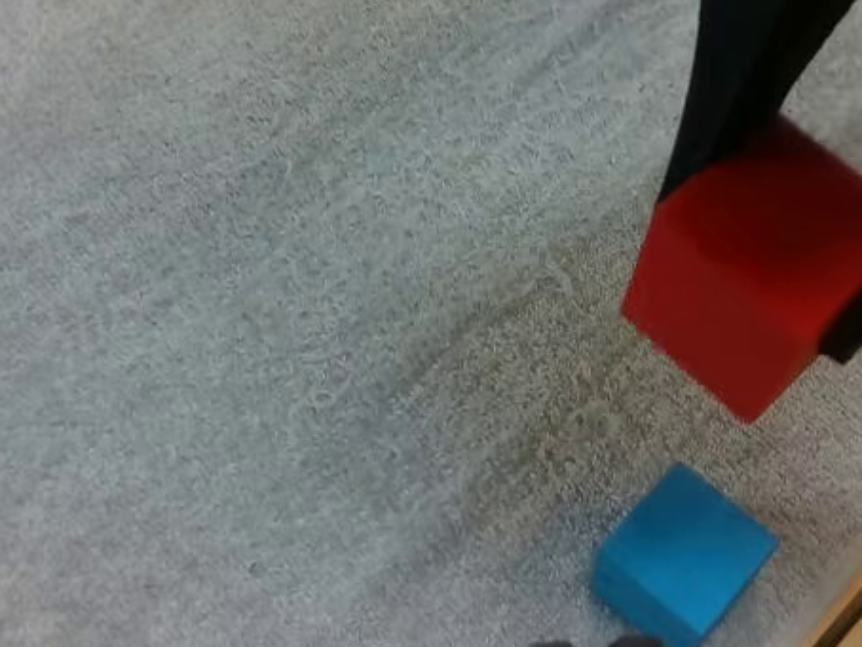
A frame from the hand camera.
> With scissors working up from the picture's bottom, which of the red cube at (773, 264) or the blue cube at (684, 556) do they reach first?
The blue cube.
> Would it be correct to say the blue cube at (684, 556) sits farther from the lens than the red cube at (773, 264)?
Yes.
